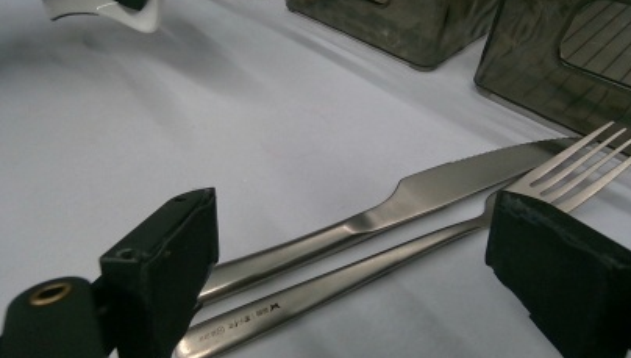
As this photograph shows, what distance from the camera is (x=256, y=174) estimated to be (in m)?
0.17

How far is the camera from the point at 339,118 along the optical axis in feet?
0.63

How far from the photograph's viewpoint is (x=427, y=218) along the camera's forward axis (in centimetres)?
14.5

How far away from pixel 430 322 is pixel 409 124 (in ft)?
0.34

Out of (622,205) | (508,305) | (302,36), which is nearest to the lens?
(508,305)

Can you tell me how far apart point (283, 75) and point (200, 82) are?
0.06 m

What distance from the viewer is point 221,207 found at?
0.16 meters

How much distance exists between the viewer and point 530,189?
5.74 inches

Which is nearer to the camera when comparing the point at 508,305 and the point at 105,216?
the point at 508,305

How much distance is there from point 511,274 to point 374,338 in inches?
2.11

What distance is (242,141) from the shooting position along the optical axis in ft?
0.61

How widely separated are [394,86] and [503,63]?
59 millimetres

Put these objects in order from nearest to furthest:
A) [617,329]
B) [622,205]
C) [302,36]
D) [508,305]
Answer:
[617,329] < [508,305] < [622,205] < [302,36]

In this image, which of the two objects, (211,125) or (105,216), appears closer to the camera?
(105,216)

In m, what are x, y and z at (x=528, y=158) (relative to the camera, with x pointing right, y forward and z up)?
(0.099, 0.155, 0.009)

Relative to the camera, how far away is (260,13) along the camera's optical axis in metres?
0.29

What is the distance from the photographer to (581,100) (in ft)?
0.53

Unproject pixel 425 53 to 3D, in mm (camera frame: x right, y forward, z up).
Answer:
(67, 206, 76)

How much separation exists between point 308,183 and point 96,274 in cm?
9.7

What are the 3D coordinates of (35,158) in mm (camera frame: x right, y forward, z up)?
(-158, 192, 12)

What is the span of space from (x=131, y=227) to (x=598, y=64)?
0.727 feet

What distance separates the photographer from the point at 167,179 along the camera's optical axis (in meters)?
0.17

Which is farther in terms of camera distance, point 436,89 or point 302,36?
point 302,36
